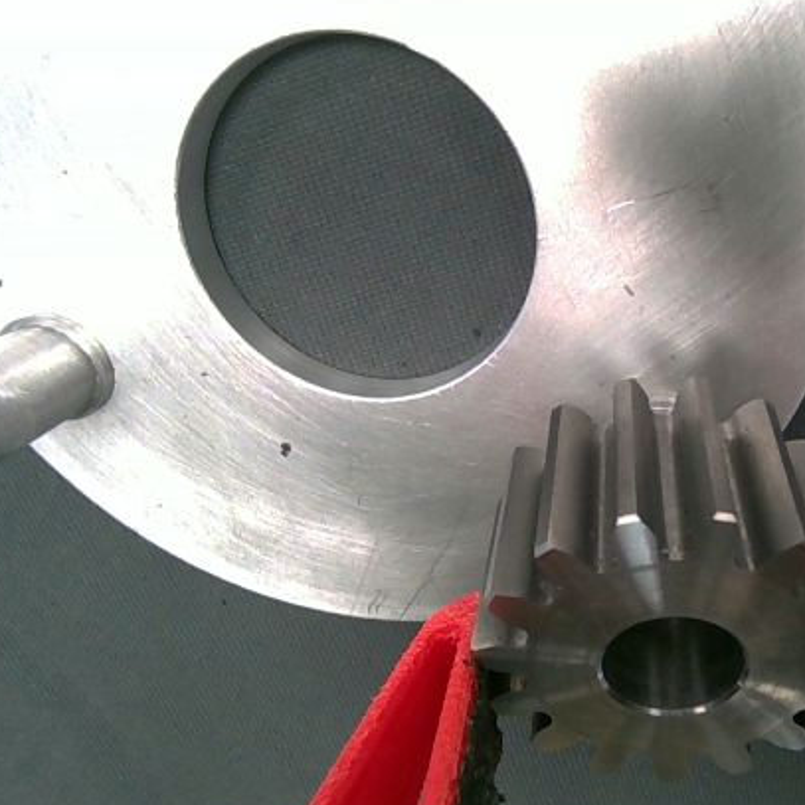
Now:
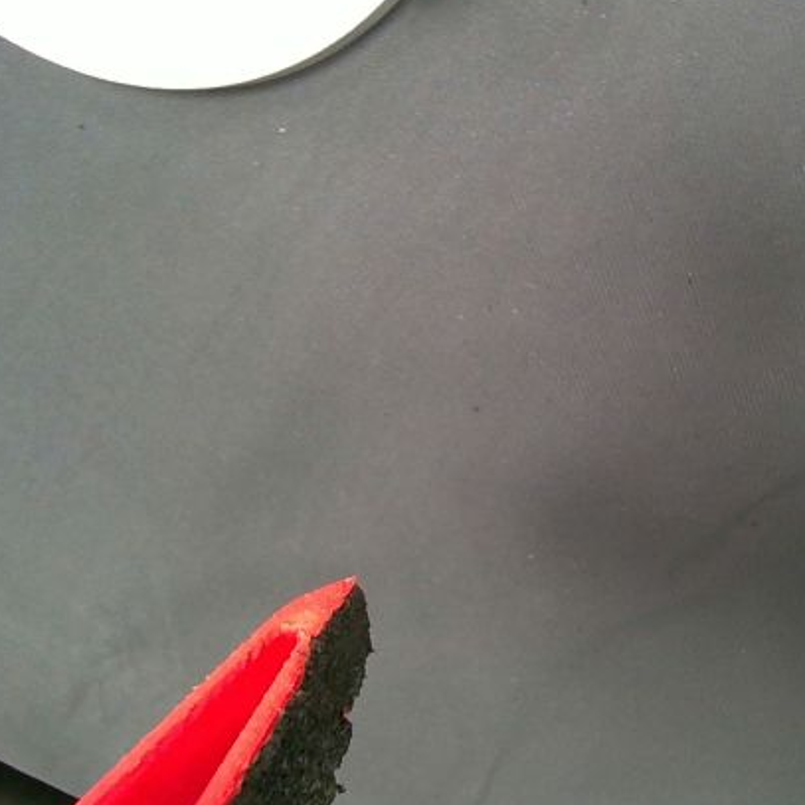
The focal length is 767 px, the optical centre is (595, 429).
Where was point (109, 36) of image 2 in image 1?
[289, 574]
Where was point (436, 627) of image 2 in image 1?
out of view
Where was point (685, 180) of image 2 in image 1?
out of view
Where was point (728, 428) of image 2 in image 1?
out of view
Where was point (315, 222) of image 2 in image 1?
hidden
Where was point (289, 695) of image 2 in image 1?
on the gripper
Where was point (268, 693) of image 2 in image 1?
on the gripper
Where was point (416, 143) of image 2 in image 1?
hidden
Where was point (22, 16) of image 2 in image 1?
[192, 547]
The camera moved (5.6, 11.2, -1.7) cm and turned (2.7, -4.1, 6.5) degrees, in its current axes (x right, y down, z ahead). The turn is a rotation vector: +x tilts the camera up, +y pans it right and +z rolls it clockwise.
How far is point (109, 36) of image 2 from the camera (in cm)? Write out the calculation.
Match in image 1: (289, 574)
Lens distortion: too large to triangulate
Depth by eye ≈ 14.7 cm
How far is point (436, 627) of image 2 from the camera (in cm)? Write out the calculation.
Match in image 1: out of view, so can't triangulate
Depth by eye ≈ 20.7 cm
